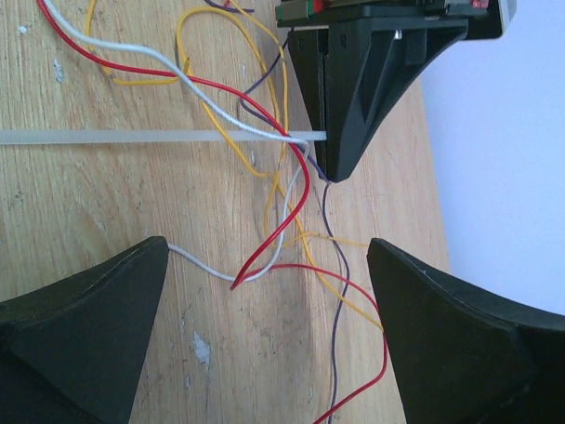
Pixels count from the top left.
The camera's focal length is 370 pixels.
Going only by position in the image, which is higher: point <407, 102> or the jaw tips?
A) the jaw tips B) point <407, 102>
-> B) point <407, 102>
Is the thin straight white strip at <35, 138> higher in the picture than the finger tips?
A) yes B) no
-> A) yes
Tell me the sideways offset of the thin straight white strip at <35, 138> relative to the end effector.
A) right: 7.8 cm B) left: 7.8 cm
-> B) left: 7.8 cm
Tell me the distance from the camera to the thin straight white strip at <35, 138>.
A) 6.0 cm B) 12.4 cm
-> B) 12.4 cm
